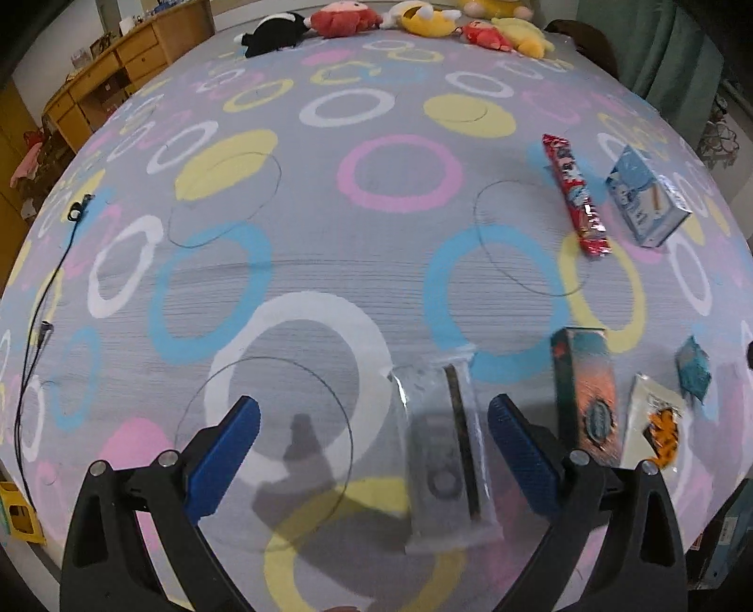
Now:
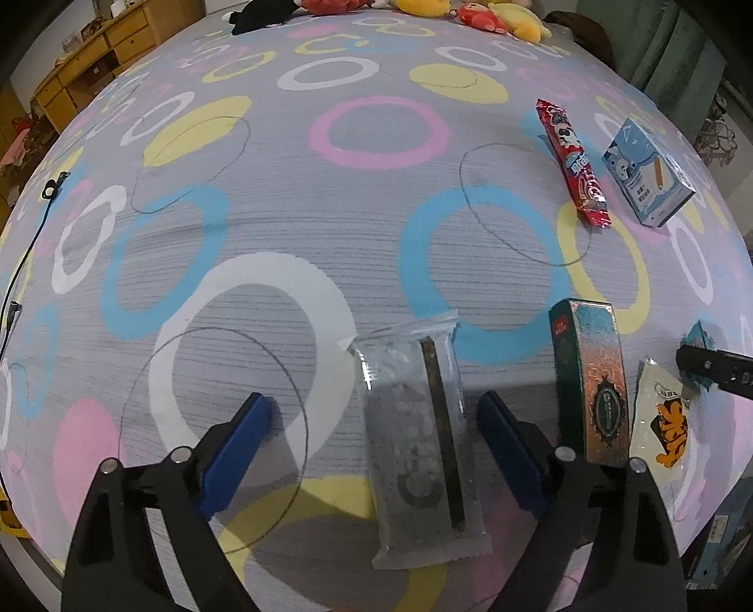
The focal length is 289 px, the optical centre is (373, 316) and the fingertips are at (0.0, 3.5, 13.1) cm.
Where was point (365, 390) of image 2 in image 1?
[402, 409]
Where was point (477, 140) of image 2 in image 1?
[487, 178]
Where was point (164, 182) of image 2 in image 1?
[201, 217]
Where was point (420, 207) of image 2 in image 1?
[439, 249]
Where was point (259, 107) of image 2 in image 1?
[285, 143]
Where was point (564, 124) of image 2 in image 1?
[567, 158]
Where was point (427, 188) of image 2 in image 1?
[444, 230]
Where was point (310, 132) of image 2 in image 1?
[338, 174]
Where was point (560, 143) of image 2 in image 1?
[563, 177]
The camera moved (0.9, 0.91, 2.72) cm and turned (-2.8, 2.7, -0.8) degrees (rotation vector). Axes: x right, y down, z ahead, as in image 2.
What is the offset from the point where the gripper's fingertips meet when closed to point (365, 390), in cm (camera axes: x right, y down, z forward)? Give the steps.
In image 1: (402, 409)
Lens distortion: small
Without the rotation = (402, 409) rotated by (2.8, -2.7, 0.8) degrees = (387, 394)
Parallax in x = 387 - 365 = 22 px
Pixels from centre = 387 - 373 = 14 px
Depth = (focal length * move right - pixels from centre * move ahead) / parallax = (289 * 0.9 - 14 * 2.72) / 22 = (260.1 - 38.08) / 22 = 222.02 / 22 = 10.1 cm
Right of the camera = (x - centre x) * depth / focal length = (365 - 373) * 10.1 / 289 = -0.3 cm
Down from the camera = (y - centre y) * depth / focal length = (390 - 316) * 10.1 / 289 = 2.6 cm
From the fingertips = (right, down, depth) - fingertips = (-0.3, 2.6, 10.1) - (0.0, 3.5, 13.1) = (-0.3, -0.9, -3.0) cm
Would closing now pinch that exact spot? maybe
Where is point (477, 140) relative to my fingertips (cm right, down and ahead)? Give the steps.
In image 1: (487, 178)
Lens distortion: too large to triangulate
Depth ~ 17.5 cm
Right of the camera ~ 7.7 cm
Down from the camera ~ -13.1 cm
From the fingertips = (right, down, depth) - fingertips = (7.7, -13.1, 17.5) - (0.0, 3.5, 13.1) = (7.7, -16.6, 4.4) cm
Would closing now pinch that exact spot? no
